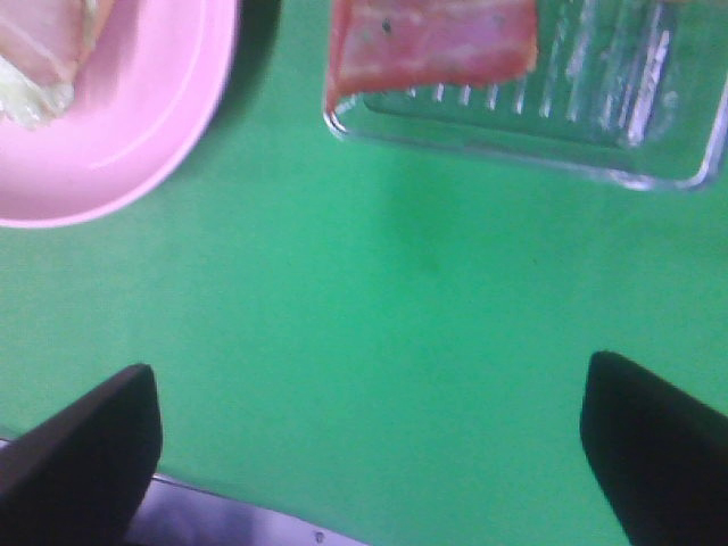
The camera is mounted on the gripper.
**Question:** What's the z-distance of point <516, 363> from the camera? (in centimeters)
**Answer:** The camera is 26.0 cm from point <516, 363>.

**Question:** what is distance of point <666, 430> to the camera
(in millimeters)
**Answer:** The depth is 89 mm.

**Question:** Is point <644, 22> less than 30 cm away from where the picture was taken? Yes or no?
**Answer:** yes

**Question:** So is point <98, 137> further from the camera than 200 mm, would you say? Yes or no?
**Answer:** yes

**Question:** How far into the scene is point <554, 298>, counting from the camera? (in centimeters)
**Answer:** Depth: 24.9 cm.

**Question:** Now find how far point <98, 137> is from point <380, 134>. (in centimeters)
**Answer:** Around 12.2 cm.

